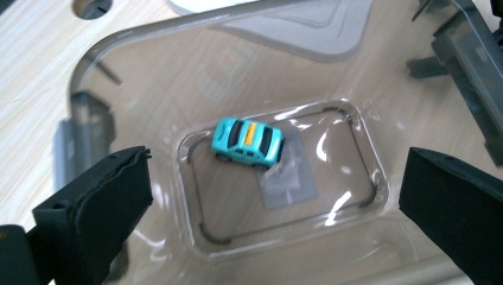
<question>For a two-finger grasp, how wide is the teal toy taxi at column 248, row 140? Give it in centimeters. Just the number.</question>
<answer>4.0</answer>
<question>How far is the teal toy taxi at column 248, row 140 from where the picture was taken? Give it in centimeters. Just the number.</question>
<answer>23.5</answer>
